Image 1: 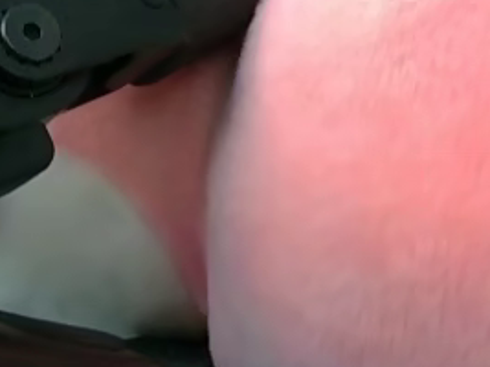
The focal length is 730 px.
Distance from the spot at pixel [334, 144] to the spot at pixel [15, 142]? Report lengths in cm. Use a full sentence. The spot at pixel [15, 142] and the spot at pixel [334, 144] are 3.7 cm apart.
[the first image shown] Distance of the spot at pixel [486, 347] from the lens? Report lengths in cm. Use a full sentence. Relative to the camera, the spot at pixel [486, 347] sits at a depth of 7.5 cm.
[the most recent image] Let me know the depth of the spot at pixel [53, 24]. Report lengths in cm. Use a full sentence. Seen from the camera, the spot at pixel [53, 24] lies at a depth of 8.1 cm.
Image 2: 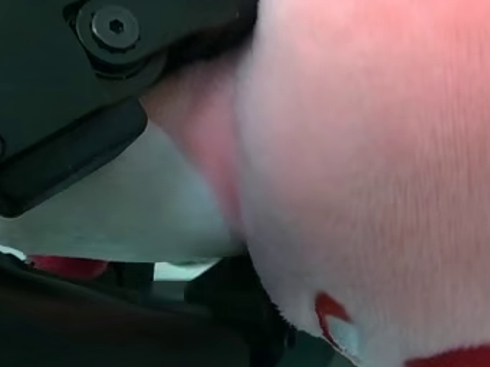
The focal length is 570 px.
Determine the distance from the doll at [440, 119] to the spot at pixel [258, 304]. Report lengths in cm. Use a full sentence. A straight line from the doll at [440, 119] to the spot at pixel [258, 304] would be 5.5 cm long.
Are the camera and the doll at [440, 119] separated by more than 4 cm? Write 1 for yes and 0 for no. 1
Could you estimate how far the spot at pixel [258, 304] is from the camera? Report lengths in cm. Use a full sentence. Along the camera's viewing axis, the spot at pixel [258, 304] is 11.0 cm out.
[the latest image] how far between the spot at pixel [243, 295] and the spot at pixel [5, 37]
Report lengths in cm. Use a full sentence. The distance of the spot at pixel [243, 295] from the spot at pixel [5, 37] is about 6.3 cm.
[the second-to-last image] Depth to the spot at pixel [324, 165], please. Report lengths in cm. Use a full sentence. In camera coordinates, the spot at pixel [324, 165] has a depth of 8.2 cm.
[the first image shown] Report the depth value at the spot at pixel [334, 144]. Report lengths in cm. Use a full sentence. The estimated depth of the spot at pixel [334, 144] from the camera is 8.1 cm.
